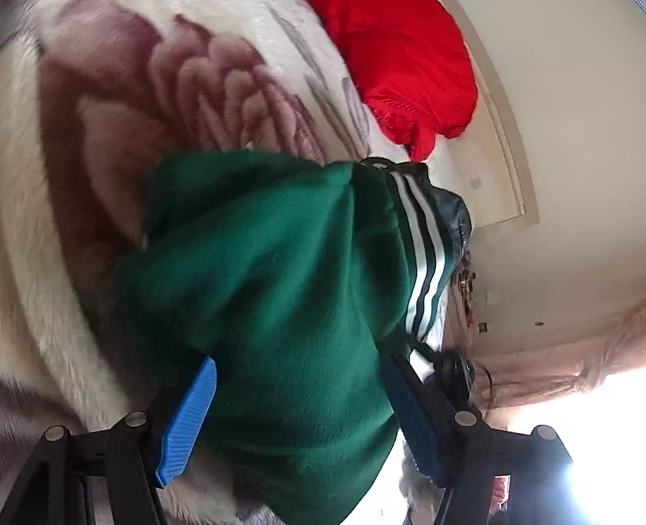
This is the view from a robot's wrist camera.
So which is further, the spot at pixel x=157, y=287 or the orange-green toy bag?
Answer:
Orange-green toy bag not found.
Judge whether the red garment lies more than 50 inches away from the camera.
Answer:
Nope.
